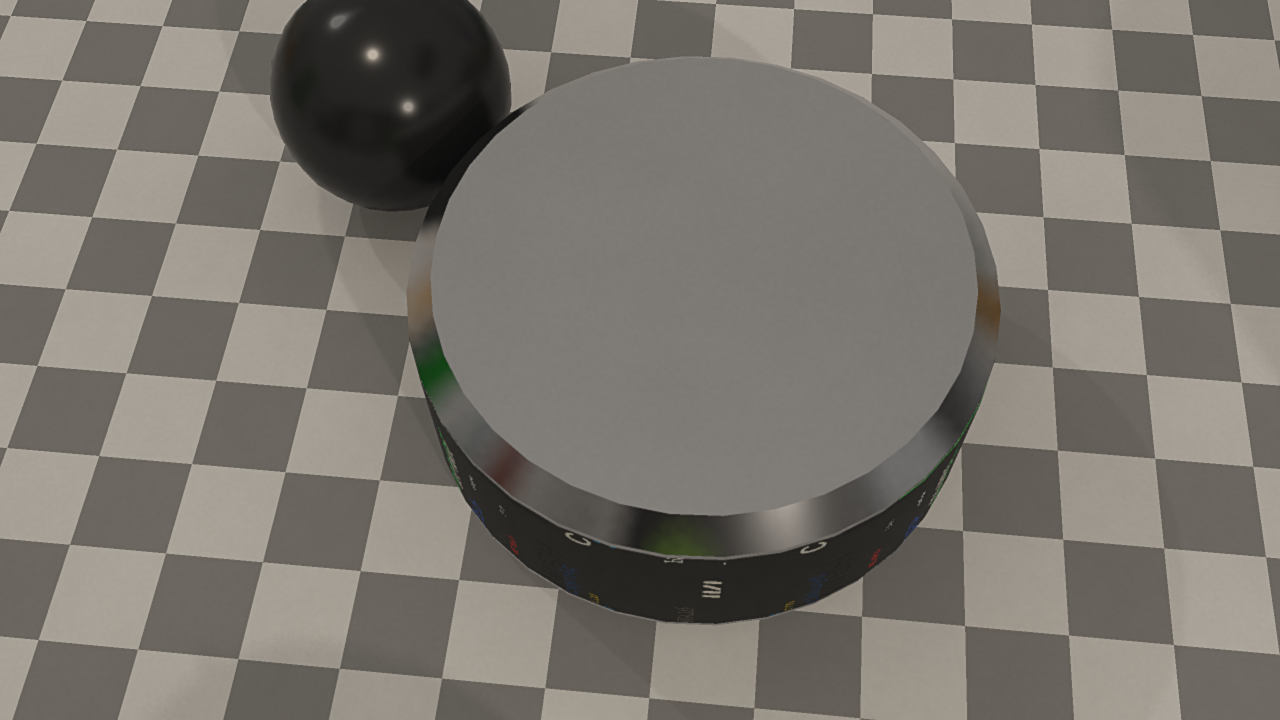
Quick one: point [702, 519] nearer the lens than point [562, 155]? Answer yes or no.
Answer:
yes
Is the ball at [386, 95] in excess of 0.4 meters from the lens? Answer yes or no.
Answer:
no
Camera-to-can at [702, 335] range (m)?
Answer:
As far as I can tell, the can at [702, 335] is 0.184 meters from the camera.
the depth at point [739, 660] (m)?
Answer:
Point [739, 660] appears at a camera distance of 0.197 meters.
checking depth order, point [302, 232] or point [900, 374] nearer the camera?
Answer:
Between point [302, 232] and point [900, 374], the lens is nearest to point [900, 374].
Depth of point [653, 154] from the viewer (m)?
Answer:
Seen from the camera, point [653, 154] lies at a depth of 0.200 meters.
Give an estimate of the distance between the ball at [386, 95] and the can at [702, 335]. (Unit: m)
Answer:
The distance of the ball at [386, 95] from the can at [702, 335] is about 0.064 meters.
